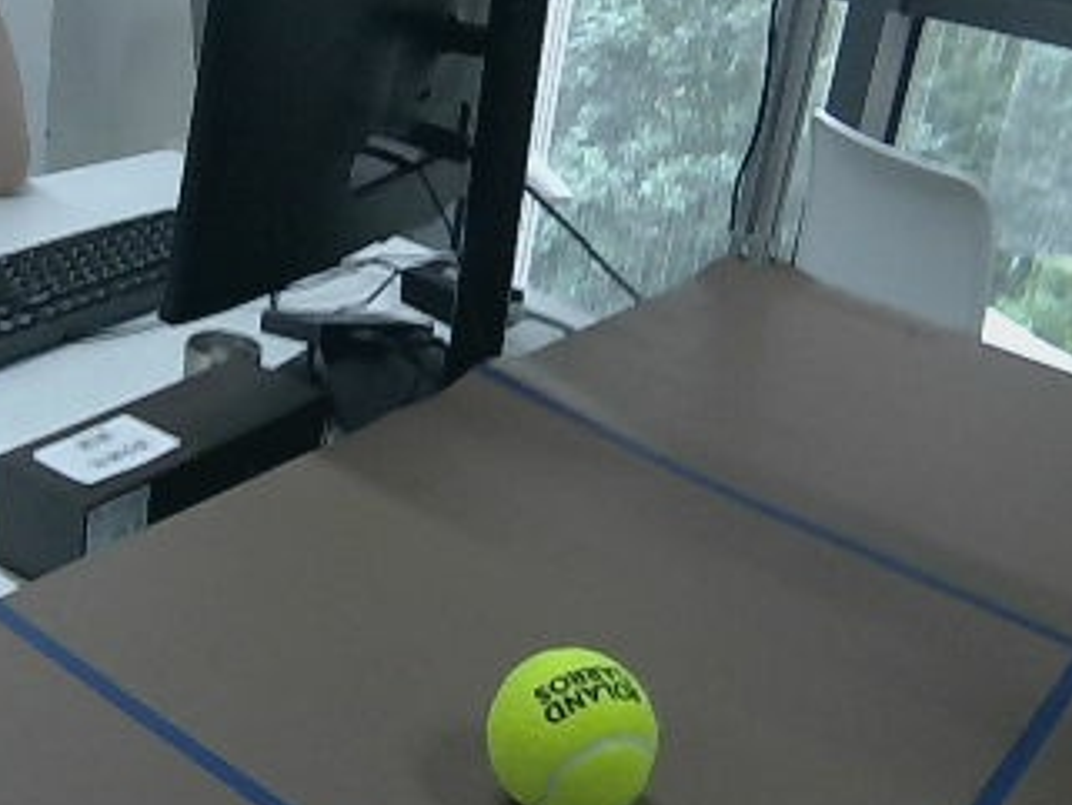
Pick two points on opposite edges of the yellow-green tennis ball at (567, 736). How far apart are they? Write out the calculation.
Physical size ≈ 6.9 cm
Edge pixels: (489, 736), (656, 736)
Apparent size = 656 - 489 = 167 px
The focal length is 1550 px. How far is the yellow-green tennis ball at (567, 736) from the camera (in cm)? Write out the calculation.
Depth = focal length × physical size / apparent size = 1550 × 6.9 / 167 = 64.0 cm
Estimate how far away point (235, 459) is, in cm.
102.6
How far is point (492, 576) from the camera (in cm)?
87.5
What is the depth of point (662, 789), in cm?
69.8
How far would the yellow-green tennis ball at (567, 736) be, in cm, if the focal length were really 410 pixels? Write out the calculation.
Depth = focal length × physical size / apparent size = 410 × 6.9 / 167 = 16.9 cm
